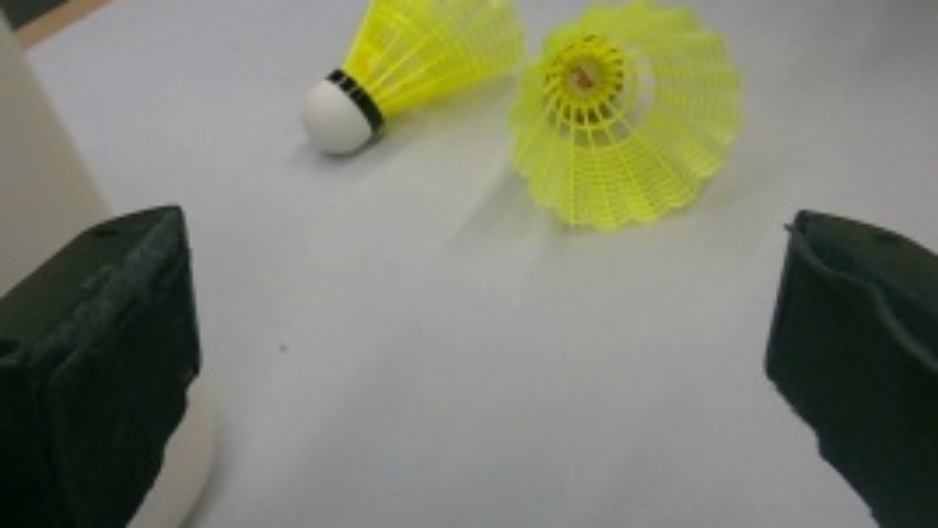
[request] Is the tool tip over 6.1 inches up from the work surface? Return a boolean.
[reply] false
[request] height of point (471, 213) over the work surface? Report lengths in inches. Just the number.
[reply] 0
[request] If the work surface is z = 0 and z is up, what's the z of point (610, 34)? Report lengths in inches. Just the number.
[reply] 2
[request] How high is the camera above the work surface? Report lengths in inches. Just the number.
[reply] 6
